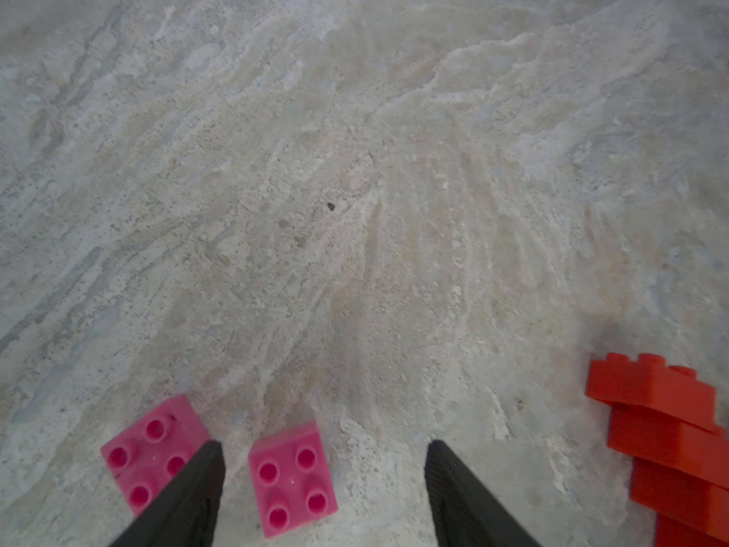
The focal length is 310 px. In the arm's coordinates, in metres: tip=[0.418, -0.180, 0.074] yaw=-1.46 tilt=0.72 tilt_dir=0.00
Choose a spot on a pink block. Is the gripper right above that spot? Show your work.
Pink block: at (148, 452)
Where the gripper would land: (316, 421)
Error right in the image ~ -0.069 m
Error up in the image ~ -0.009 m
Image right, in the arm's axes = (cos(yaw), sin(yaw)) = (cos(-1.46), sin(-1.46)) = (0.111, -0.994)
Image up, in the arm's axes = (-sin(yaw), cos(yaw)) = (0.994, 0.111)
Move = error right * image right + error up * image up = -0.069 * (0.111, -0.994) + (-0.009) * (0.994, 0.111) = (-0.017, 0.068) m
Target = tip + move = (0.418, -0.180) + (-0.017, 0.068) = (0.401, -0.112) m
Distance to move = sqrt((-0.017)**2 + 0.068**2) = 0.070 m
Lined up (within 0.02 m)? 0.070 >= 0.02, so no
